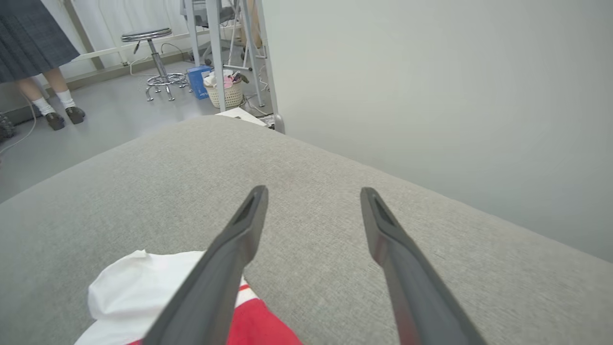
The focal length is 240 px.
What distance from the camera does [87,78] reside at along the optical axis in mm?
2307

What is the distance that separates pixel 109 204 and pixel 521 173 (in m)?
0.66

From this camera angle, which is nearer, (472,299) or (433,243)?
(472,299)

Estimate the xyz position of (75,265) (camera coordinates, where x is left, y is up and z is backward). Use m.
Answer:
(0.258, -0.104, -0.252)

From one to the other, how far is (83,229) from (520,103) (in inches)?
25.41

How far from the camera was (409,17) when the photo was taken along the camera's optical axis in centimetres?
39.7

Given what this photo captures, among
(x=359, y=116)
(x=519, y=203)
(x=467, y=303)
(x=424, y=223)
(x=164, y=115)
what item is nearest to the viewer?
(x=467, y=303)

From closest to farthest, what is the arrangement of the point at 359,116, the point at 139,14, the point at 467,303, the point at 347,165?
the point at 467,303
the point at 347,165
the point at 359,116
the point at 139,14

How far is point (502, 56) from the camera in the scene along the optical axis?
0.34 metres

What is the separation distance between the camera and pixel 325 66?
1.883 feet

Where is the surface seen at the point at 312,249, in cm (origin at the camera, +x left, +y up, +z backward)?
(-0.6, -8.0, -24.2)

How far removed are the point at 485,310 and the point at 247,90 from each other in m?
1.86

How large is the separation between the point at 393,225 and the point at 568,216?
510 millimetres

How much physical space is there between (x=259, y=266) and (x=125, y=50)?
3198 mm

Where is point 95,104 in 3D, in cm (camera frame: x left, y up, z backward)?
(175.9, 56.2, -190.9)

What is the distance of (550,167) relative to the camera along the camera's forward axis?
36.4 cm

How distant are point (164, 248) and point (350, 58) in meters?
0.49

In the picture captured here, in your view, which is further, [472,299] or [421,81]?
[421,81]

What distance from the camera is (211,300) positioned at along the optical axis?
0.06 metres

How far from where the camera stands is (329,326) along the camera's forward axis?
0.19 m

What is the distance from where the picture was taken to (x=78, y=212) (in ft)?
1.05

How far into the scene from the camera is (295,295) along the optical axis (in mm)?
207

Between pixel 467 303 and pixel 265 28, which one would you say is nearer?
pixel 467 303
